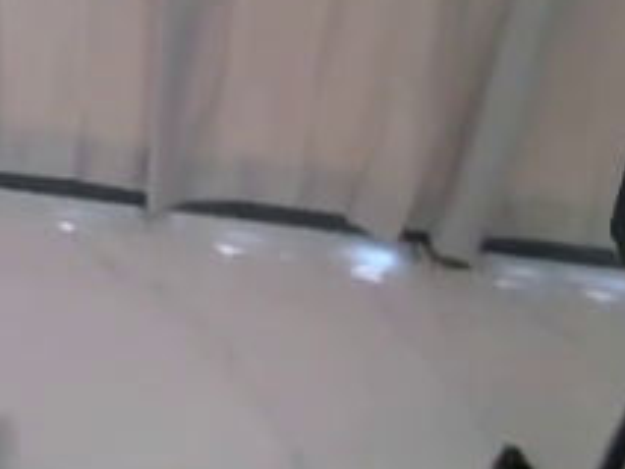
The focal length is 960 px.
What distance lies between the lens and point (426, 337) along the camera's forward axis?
63.92 inches

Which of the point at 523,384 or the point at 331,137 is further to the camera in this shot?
the point at 331,137

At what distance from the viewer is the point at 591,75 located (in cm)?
175.5

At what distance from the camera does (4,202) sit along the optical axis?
5.434 feet

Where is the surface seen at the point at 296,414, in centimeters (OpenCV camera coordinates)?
(-2.8, 25.5, 137.9)

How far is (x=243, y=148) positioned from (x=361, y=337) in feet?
1.392

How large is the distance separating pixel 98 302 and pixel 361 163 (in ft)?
1.880

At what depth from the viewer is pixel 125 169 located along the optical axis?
171.7cm

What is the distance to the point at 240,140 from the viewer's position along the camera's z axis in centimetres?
175.2

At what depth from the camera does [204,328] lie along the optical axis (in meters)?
1.497

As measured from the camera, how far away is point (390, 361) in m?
1.544

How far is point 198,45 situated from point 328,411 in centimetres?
66.1

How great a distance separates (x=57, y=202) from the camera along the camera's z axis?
169.6cm

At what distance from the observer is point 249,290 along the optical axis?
1.613 meters

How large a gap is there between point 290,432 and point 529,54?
0.732 m

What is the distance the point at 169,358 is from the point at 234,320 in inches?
6.07

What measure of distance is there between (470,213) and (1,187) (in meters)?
0.846

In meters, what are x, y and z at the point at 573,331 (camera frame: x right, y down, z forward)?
(0.442, 0.167, 1.736)

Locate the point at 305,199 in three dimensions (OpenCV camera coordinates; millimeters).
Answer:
(-19, -66, 1807)
